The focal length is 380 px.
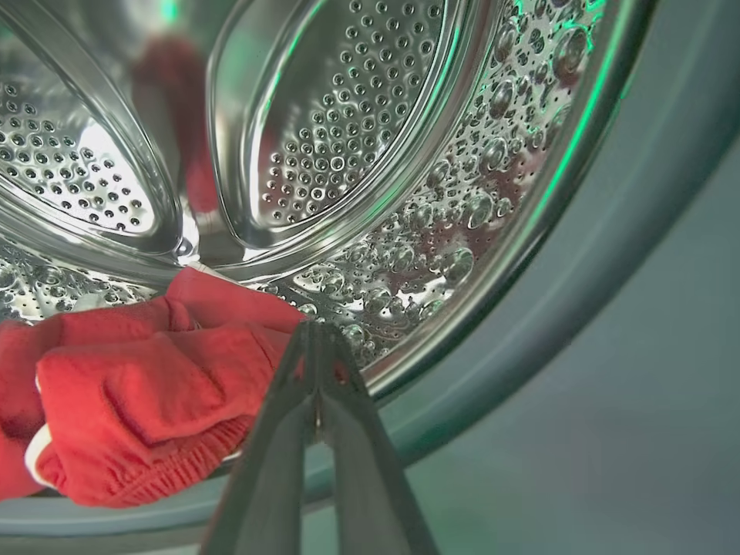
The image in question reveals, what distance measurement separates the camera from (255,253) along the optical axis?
1.278ft

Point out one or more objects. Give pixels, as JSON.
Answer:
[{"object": "clothes", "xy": [139, 401]}]

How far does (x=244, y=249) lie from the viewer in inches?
15.20

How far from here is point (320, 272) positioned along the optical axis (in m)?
0.366

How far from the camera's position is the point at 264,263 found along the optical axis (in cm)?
38.9

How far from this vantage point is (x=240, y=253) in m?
0.386
